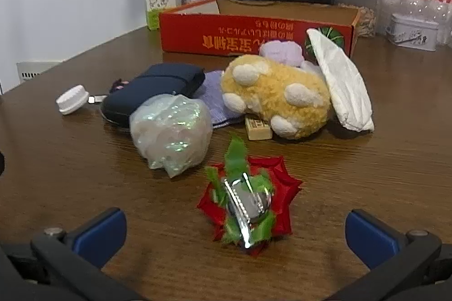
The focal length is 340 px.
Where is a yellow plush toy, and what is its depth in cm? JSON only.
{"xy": [290, 98], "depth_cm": 27.6}
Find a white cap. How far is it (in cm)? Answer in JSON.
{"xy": [73, 98], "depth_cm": 35.3}
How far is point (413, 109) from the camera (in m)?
0.364
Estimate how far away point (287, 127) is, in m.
0.286
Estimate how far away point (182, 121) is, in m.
0.238
